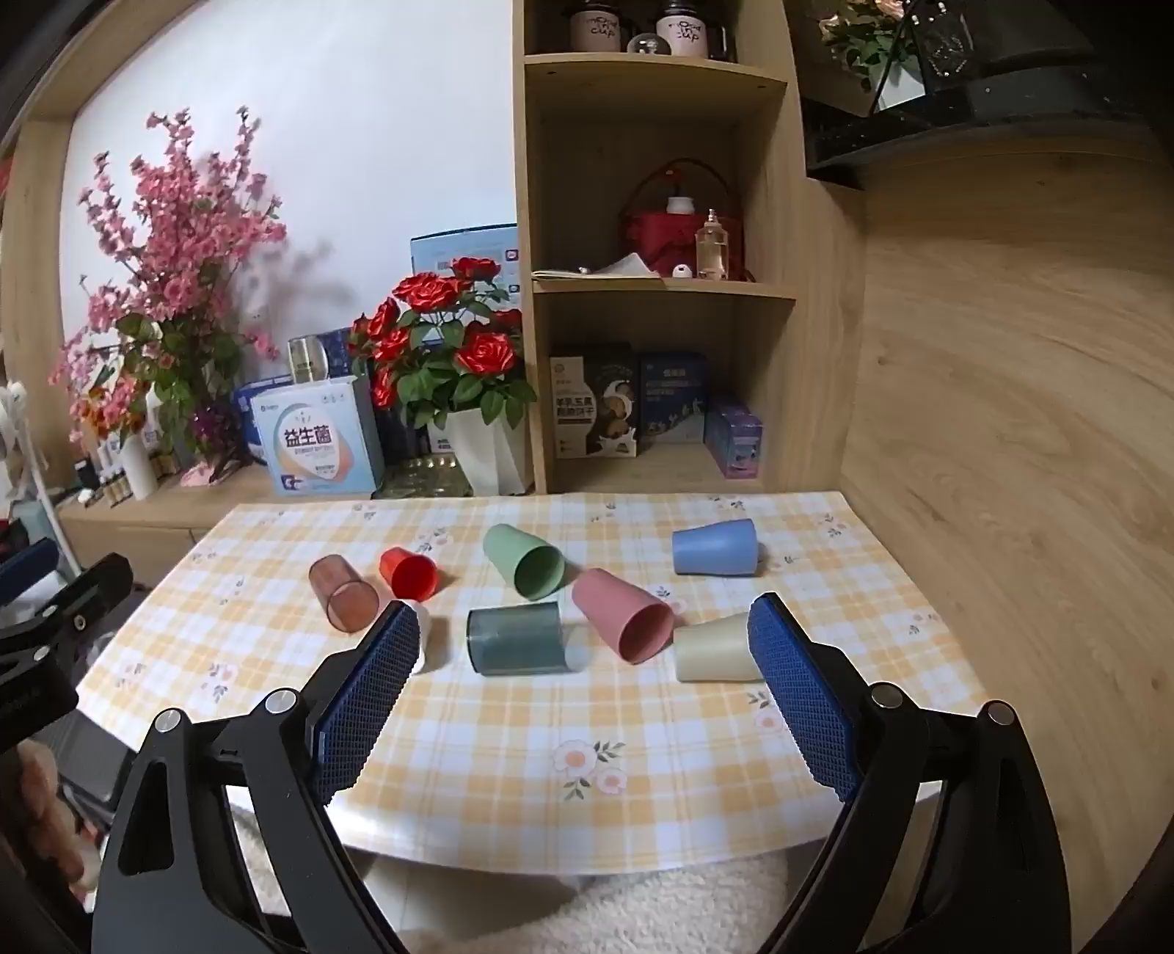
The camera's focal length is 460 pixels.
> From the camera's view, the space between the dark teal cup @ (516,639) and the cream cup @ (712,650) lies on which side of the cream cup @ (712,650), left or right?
left
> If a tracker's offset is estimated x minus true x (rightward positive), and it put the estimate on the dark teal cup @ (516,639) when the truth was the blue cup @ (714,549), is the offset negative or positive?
negative
